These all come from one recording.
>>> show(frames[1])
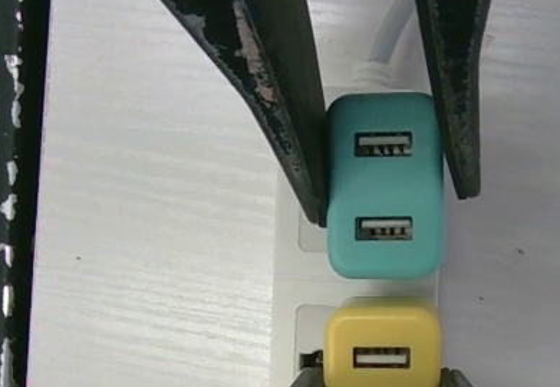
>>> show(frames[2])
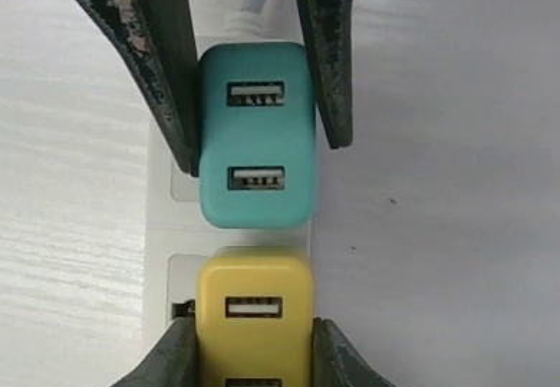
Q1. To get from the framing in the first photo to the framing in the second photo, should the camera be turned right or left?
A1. right

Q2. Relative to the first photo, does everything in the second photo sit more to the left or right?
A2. left

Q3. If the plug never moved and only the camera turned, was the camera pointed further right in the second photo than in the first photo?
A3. yes

